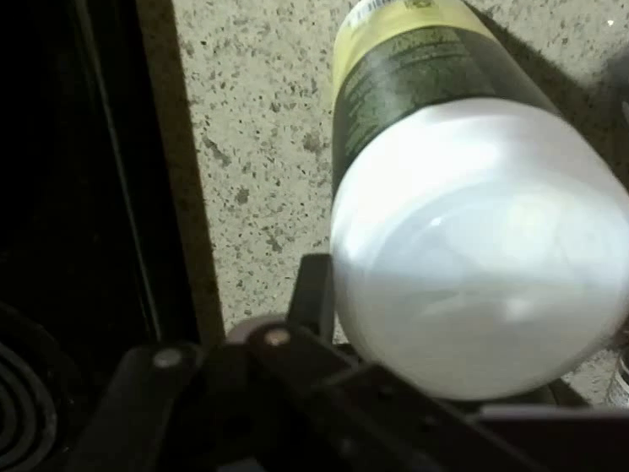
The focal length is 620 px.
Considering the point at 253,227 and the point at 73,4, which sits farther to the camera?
the point at 253,227

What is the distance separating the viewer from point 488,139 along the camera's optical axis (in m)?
0.135

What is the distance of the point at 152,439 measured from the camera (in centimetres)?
9.2

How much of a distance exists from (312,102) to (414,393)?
0.923 feet

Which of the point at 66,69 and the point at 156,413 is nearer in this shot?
the point at 156,413

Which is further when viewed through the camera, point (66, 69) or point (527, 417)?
point (66, 69)

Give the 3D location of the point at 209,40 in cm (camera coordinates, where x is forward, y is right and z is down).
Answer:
(34.0, -5.6, -10.5)

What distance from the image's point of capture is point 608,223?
5.21 inches

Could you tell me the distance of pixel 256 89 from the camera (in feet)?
1.157

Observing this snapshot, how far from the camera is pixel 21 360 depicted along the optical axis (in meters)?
0.386

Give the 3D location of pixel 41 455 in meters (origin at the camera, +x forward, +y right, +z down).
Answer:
(0.424, -0.172, 0.140)

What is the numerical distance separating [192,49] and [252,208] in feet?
0.332

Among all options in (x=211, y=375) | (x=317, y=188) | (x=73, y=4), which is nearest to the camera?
(x=211, y=375)

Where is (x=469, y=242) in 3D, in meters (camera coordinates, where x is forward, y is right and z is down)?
(0.136, 0.035, 0.002)

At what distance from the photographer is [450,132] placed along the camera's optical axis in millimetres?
139

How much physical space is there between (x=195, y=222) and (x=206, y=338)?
94 mm

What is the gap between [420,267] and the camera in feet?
0.459

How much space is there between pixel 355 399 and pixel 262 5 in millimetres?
281

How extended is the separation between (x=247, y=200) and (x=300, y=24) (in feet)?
0.373

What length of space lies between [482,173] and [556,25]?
236mm

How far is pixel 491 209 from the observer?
0.434 feet

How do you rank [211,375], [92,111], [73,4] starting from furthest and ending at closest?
[92,111] > [73,4] > [211,375]

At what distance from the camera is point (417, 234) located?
5.38 inches
